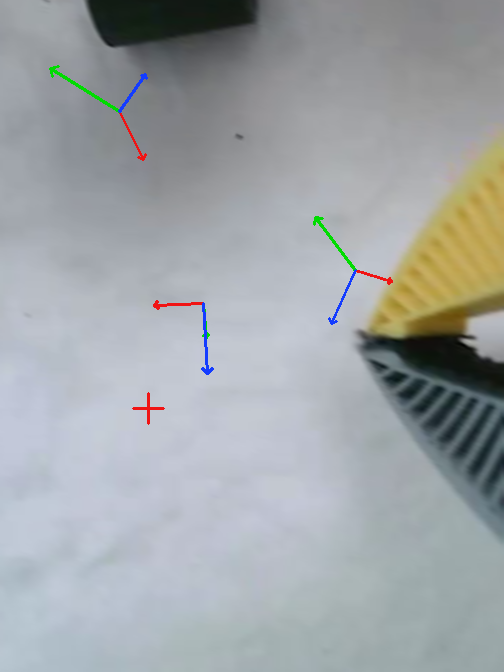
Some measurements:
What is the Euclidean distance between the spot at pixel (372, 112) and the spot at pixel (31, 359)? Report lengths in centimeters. The distance separating the spot at pixel (372, 112) and the spot at pixel (31, 359) is roughly 10.9 cm.
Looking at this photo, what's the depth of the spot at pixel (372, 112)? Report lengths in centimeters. In camera coordinates, the spot at pixel (372, 112) has a depth of 14.3 cm.
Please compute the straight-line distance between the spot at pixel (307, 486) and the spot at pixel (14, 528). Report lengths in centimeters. The distance separating the spot at pixel (307, 486) and the spot at pixel (14, 528) is roughly 8.4 cm.
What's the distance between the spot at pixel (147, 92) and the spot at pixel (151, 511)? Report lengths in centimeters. Measured in 3D, the distance from the spot at pixel (147, 92) to the spot at pixel (151, 511) is 10.7 cm.
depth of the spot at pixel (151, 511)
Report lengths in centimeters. The distance from the camera to the spot at pixel (151, 511) is 17.2 cm.
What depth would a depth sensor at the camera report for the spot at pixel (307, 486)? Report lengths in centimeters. The spot at pixel (307, 486) is at a depth of 16.0 cm.
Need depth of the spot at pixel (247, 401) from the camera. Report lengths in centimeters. The distance from the camera to the spot at pixel (247, 401) comes out to 16.1 cm.
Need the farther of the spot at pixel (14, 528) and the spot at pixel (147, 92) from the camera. Of the spot at pixel (14, 528) and the spot at pixel (147, 92), the camera is farther from the spot at pixel (14, 528).
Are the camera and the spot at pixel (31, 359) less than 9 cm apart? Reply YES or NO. NO
